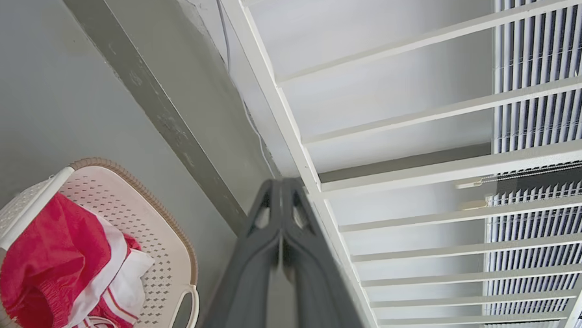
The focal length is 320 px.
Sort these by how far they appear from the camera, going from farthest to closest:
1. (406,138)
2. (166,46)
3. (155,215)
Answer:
(406,138), (166,46), (155,215)

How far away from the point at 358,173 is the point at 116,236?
0.929 metres

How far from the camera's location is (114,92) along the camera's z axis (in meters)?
0.617

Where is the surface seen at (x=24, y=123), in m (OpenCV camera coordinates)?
(-0.395, -0.060, 0.439)

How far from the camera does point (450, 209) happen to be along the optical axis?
1147mm

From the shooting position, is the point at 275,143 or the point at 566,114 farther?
the point at 275,143

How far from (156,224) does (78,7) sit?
16.52 inches

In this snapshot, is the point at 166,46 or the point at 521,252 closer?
the point at 166,46

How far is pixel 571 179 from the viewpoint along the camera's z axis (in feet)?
3.085

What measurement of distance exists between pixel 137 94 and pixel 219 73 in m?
0.303

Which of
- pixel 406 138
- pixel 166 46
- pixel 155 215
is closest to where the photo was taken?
pixel 155 215

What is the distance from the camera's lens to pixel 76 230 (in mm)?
414

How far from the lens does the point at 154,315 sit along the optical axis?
49.2 cm

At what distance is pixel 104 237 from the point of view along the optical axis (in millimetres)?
441

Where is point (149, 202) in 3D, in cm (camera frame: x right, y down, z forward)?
(-21.7, 5.8, 47.2)

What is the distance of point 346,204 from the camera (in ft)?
4.124

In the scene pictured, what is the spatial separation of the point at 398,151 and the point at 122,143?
2.911 ft

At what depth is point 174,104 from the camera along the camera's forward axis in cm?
67.4

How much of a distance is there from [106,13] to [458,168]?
34.54 inches

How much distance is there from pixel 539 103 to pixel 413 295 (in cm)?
93.9

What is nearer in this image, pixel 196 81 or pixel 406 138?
pixel 196 81

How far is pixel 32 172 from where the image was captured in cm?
43.8

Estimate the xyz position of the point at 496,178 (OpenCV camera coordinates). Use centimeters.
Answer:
(61.9, 4.4, 98.5)
